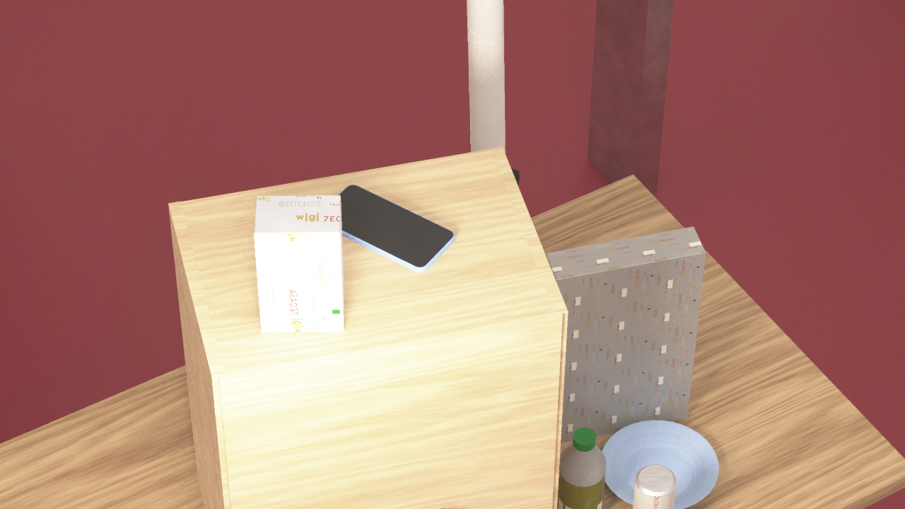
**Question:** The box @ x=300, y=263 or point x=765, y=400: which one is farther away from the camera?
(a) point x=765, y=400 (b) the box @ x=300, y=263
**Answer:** a

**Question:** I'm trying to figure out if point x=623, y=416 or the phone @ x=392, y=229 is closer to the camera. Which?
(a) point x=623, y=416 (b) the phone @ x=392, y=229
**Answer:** b

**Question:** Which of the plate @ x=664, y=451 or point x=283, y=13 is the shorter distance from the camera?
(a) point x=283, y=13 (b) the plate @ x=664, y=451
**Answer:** b

